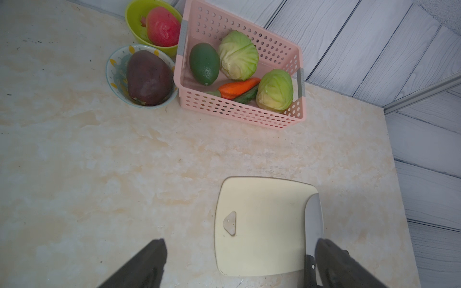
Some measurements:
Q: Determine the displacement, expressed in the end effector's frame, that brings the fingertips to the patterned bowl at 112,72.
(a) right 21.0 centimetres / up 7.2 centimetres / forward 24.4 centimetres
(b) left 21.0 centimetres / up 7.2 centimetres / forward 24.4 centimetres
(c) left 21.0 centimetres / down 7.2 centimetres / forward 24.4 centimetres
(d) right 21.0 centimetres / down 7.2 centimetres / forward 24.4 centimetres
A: (b)
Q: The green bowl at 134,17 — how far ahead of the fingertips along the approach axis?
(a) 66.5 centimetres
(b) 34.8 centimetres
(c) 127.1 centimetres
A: (b)
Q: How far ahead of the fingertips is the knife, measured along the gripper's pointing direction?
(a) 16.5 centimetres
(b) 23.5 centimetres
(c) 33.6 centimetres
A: (b)
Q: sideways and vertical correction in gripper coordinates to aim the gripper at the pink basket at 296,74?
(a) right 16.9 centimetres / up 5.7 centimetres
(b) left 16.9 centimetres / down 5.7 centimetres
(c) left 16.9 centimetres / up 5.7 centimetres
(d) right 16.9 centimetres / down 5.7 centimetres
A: (a)
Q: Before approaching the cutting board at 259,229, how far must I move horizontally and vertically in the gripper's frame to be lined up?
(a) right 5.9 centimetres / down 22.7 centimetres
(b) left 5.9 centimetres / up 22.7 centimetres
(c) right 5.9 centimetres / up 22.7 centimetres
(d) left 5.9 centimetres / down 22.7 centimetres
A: (a)
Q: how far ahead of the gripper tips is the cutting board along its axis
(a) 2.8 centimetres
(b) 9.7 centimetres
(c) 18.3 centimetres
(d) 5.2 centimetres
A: (c)
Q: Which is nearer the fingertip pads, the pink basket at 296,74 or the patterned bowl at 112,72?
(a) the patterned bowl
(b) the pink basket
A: (a)
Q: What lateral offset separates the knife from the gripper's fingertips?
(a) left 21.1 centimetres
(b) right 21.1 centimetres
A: (b)
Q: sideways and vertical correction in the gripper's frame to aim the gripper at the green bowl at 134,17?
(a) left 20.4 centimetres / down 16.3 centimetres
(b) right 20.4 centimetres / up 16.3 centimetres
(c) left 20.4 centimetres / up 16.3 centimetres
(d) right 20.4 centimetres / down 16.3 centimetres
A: (c)
